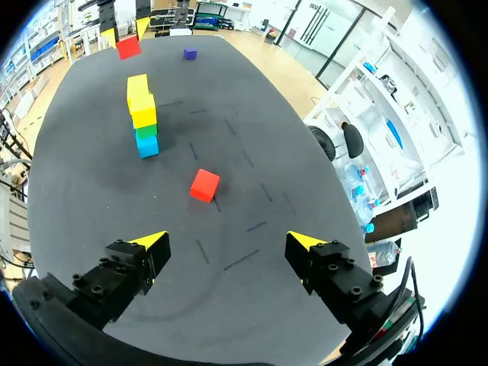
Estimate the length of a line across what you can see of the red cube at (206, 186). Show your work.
Actual size ≈ 2.9 cm
Edges: (194, 181), (215, 190)
Size in pixels = √((215 − 194)² + (190 − 181)²) = 23 px
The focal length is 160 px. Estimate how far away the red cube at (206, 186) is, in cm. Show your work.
Distance = focal length × actual size ÷ size in pixels = 160 × 2.9 ÷ 23 = 20.2 cm
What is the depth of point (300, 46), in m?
2.285
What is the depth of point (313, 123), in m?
1.396
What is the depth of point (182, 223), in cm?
20.2
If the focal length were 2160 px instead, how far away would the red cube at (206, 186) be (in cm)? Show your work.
Distance = focal length × actual size ÷ size in pixels = 2160 × 2.9 ÷ 23 = 272.3 cm
